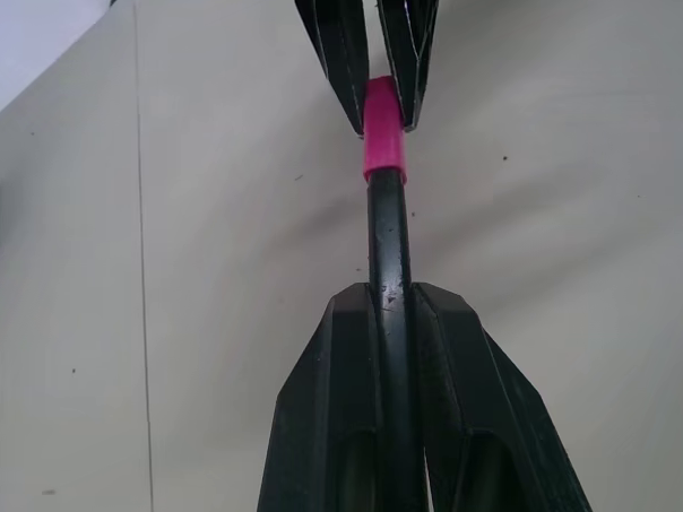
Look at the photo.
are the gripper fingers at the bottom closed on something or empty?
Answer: Closed on something
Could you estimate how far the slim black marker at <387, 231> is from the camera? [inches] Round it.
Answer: 4
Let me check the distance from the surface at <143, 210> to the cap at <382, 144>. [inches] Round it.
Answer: 11
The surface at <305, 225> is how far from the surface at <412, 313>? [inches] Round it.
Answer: 6
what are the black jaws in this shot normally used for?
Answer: Gripping and holding objects
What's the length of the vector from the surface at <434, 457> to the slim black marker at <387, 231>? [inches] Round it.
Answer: 2
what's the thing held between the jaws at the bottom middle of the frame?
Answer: It's a slim black stick-like object that looks like a pen or marker.
